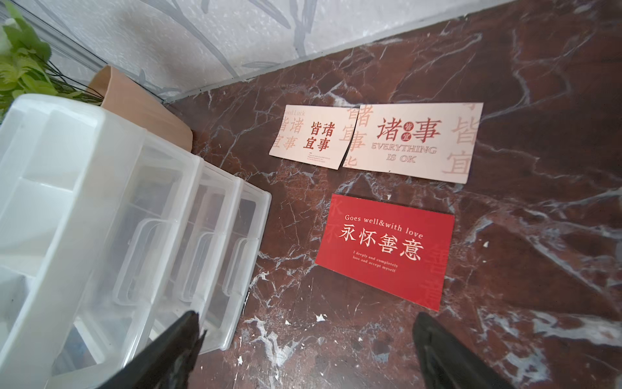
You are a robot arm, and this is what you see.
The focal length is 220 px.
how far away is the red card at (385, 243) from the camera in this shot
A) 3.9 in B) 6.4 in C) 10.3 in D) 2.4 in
C
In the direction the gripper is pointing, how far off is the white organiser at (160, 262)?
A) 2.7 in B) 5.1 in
B
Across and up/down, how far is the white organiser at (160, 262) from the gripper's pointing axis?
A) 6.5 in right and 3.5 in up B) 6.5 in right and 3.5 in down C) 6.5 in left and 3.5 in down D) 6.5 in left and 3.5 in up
C
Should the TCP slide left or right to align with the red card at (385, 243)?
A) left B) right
B
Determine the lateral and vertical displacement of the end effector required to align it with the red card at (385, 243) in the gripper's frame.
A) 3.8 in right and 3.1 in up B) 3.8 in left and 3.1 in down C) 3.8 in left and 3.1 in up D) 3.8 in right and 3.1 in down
D
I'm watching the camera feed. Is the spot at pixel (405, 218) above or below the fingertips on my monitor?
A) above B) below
A
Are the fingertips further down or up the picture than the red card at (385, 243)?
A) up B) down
B
